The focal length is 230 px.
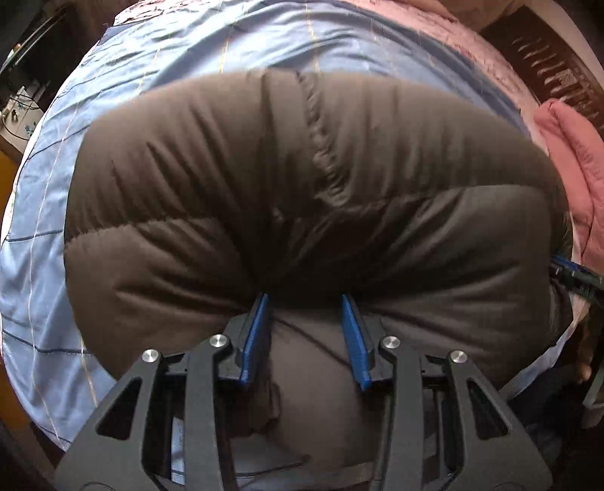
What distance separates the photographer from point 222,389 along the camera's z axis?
0.202 ft

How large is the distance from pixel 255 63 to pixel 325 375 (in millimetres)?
432

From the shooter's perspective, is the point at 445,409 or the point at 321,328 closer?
the point at 445,409

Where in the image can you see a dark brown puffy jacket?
[302,196]

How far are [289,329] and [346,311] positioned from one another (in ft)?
0.09

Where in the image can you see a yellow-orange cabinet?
[8,178]

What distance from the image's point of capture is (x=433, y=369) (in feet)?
0.20

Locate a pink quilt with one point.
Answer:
(574, 159)

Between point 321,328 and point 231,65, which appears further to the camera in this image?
point 231,65

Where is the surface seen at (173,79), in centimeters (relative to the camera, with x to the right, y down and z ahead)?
(-21.8, -27.9, 27.5)

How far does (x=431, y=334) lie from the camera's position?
0.09 m

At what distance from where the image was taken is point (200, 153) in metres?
0.08

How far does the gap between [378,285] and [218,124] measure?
10.0 centimetres

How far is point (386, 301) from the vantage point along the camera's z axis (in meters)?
0.10

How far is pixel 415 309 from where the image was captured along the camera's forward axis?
0.09m

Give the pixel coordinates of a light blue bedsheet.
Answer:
[45,212]

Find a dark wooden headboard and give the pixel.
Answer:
(547, 64)

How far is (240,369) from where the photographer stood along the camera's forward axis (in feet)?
0.21

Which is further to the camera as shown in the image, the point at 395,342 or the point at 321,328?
the point at 321,328

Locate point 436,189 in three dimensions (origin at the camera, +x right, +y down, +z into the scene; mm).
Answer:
(58, -24, 87)

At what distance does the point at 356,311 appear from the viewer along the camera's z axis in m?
0.09

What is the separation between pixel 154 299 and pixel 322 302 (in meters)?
0.08
